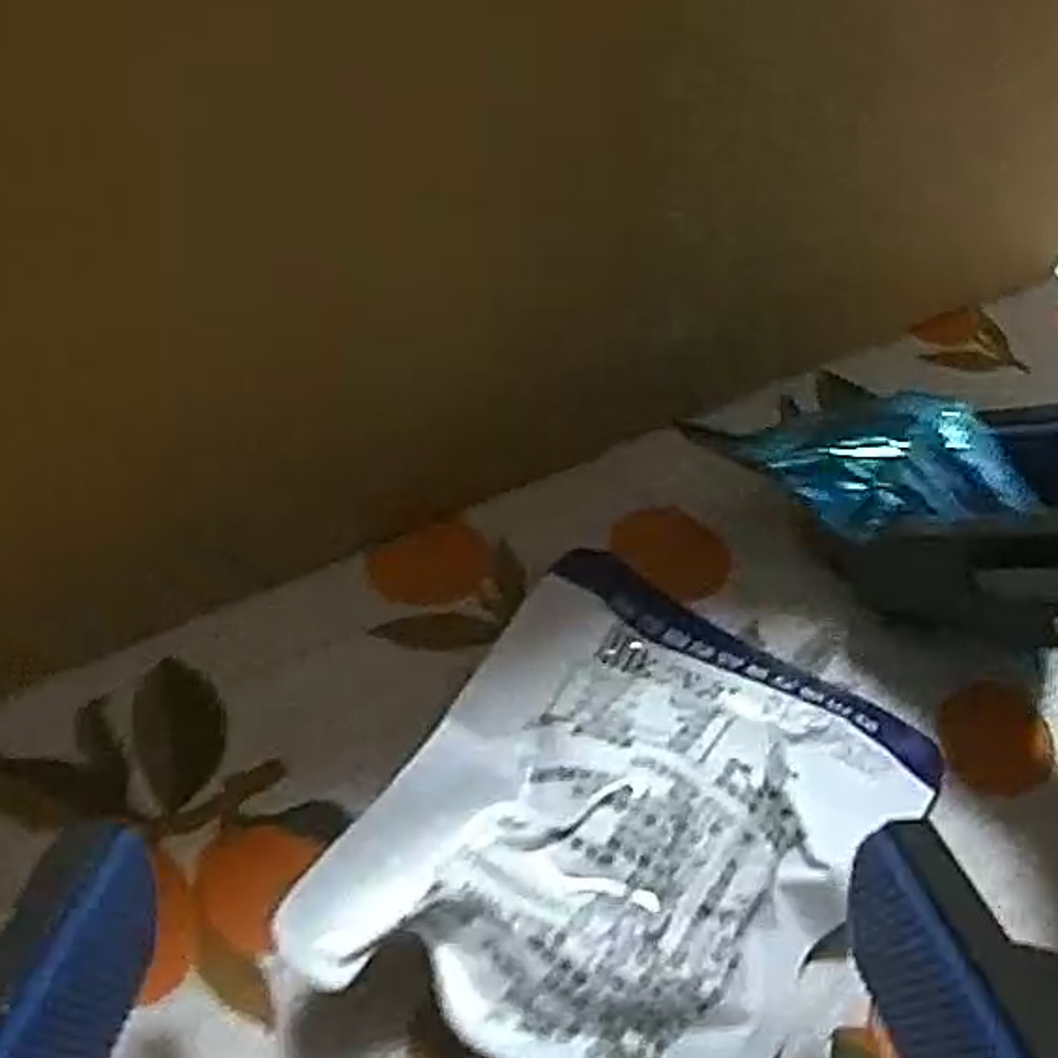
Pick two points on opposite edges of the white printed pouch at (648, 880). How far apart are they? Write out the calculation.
Actual size ≈ 5.7 cm
Edges: (425, 741), (799, 974)
Size in the image = sqrt((799 - 425)^2 + (974 - 741)^2) = 441 px
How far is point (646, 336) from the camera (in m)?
0.19
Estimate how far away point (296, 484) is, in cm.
16.6
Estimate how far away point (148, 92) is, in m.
0.11
